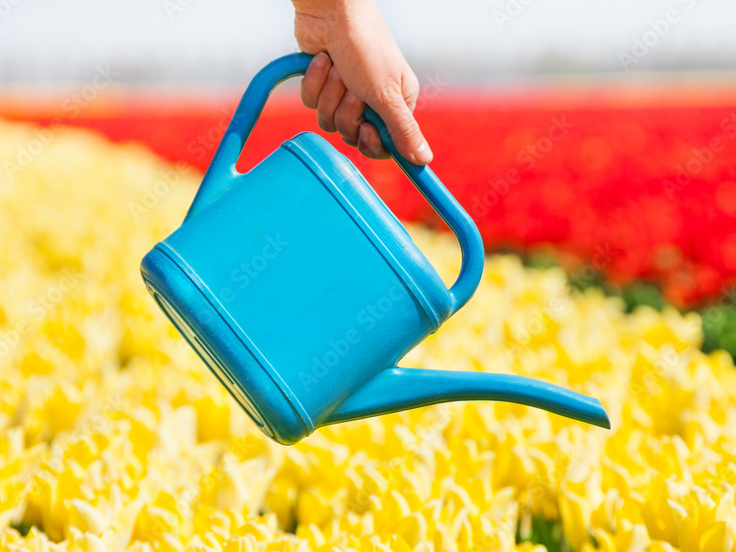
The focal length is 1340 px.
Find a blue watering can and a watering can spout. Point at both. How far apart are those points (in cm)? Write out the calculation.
Blue watering can: pixel (319, 287), depth ~ 99.1 cm
Watering can spout: pixel (462, 387), depth ~ 102.5 cm
Difference in the image plane ~ 13.0 cm
Depth difference = 102.5 - 99.1 = 3.4 cm
Straight-line distance = sqrt(difference in the image plane**2 + depth difference**2) = sqrt(13.0**2 + 3.4**2) = 13.4 cm
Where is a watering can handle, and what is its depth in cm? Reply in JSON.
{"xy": [411, 170], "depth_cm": 102.9}
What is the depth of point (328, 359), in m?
0.996
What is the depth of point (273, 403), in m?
0.981
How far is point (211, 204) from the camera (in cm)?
101.1
